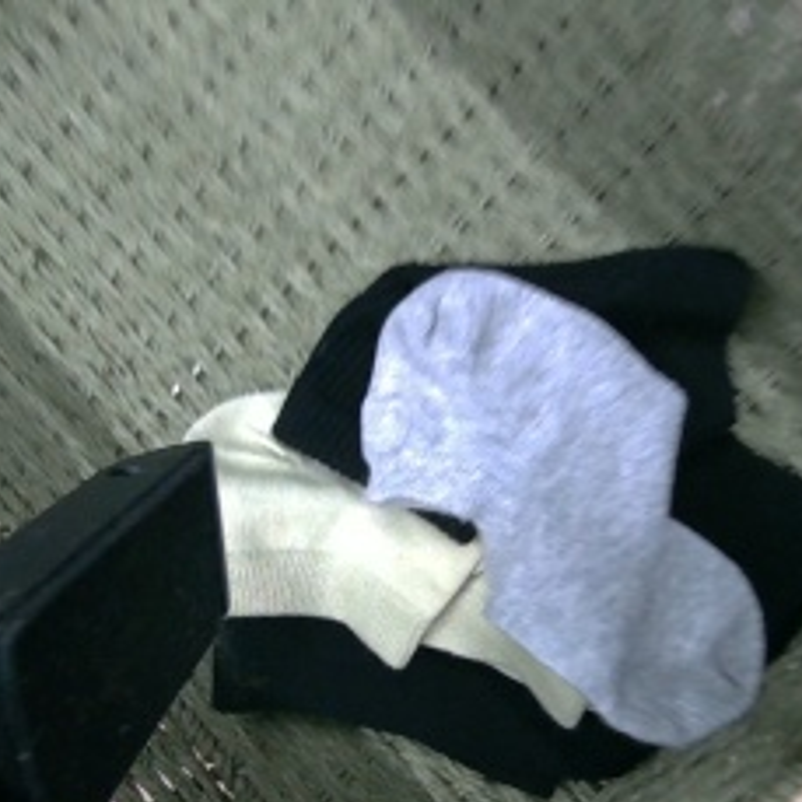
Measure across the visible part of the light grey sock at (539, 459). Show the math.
Actual size ~ 13.3 cm
Edge pixels: (393, 313), (758, 677)
Size in the image = sqrt((758 - 393)**2 + (677 - 313)**2) = 515 px
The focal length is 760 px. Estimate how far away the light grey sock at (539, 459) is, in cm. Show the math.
Depth = focal length * actual size / size in the image = 760 * 13.3 / 515 = 19.6 cm
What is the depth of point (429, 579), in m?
0.21
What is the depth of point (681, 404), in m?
0.19
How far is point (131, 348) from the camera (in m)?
0.26
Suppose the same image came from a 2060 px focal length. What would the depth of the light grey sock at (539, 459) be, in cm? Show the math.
Depth = focal length * actual size / size in the image = 2060 * 13.3 / 515 = 53.2 cm
